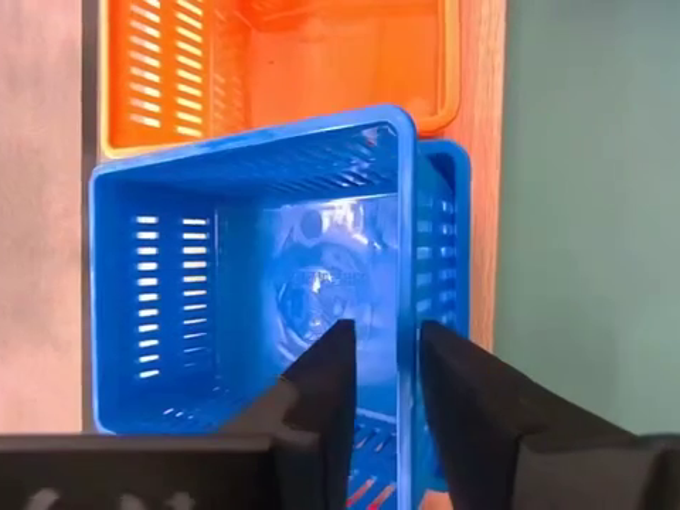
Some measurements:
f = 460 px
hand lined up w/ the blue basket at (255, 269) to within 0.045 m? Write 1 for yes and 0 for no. 0
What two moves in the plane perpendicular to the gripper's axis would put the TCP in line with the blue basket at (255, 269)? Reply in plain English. To center the blue basket at (255, 269) on the tool axis, the gripper moves 5.9 cm to the left and 3.3 cm down.
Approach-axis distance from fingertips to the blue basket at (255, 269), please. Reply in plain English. In the pointing direction, the distance still to close between the jaws and the blue basket at (255, 269) is 13.2 cm.
